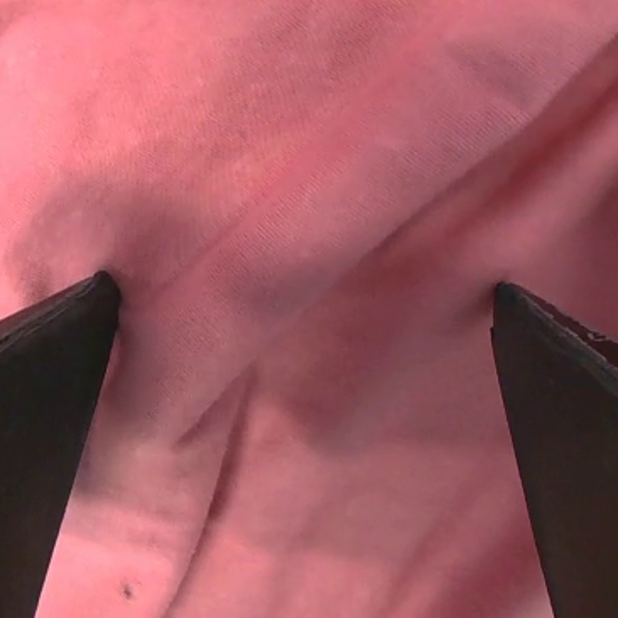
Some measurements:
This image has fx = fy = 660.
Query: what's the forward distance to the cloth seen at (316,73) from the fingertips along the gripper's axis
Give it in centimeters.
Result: 3.0 centimetres in the pointing direction.
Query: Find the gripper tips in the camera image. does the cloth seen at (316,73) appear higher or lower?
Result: In the camera image, the cloth seen at (316,73) appears higher than the gripper tips.
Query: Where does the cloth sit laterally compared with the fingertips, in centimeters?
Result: Maybe 0.3 centimetres to the right.
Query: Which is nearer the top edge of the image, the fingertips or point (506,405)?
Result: The fingertips are nearer the top of the image than point (506,405).
